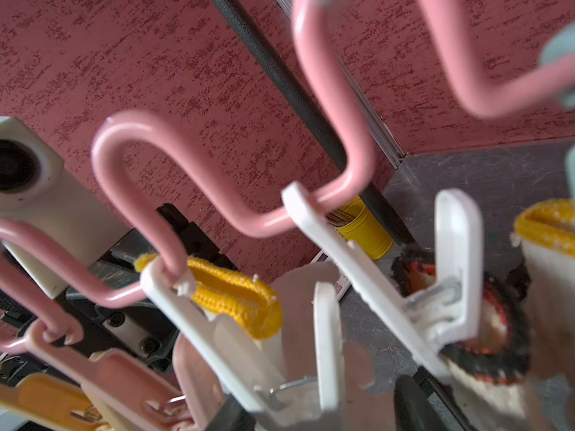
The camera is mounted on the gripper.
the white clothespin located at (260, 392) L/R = Left.
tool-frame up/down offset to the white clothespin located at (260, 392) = Up 0.013 m.
